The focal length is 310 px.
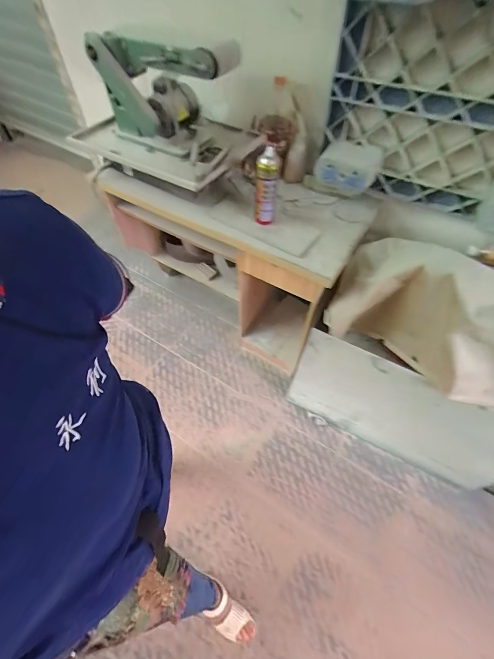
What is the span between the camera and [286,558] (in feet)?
3.619

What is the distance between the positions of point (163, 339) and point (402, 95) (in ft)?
4.538

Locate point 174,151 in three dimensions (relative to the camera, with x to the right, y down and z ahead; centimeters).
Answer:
(-24.3, -59.7, 103.2)

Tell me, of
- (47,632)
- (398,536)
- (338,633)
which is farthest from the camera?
(398,536)

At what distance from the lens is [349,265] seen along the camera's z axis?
3.199ft

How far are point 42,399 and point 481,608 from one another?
156.5 centimetres

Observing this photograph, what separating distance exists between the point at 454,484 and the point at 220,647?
3.382ft

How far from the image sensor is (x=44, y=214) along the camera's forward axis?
0.215 metres

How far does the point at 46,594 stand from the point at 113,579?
140mm

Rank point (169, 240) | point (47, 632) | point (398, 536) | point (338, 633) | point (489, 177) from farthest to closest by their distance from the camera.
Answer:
point (169, 240), point (398, 536), point (338, 633), point (489, 177), point (47, 632)

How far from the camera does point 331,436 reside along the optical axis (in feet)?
4.429

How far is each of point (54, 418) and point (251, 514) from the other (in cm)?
118.1

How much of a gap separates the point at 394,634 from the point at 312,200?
1492 millimetres

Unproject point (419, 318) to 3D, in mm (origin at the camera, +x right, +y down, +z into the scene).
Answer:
(514, -31, 915)

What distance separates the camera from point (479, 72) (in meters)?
0.762

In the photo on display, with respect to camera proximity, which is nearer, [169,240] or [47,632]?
[47,632]

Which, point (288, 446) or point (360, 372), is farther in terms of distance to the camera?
point (288, 446)

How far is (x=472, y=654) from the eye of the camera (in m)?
0.991

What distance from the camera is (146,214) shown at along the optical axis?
1.185 metres

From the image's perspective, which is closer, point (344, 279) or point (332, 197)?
point (344, 279)

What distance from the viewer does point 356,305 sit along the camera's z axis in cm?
99.5

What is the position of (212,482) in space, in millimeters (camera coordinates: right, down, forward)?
(-138, 612, 1231)

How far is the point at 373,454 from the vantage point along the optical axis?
131.0 centimetres
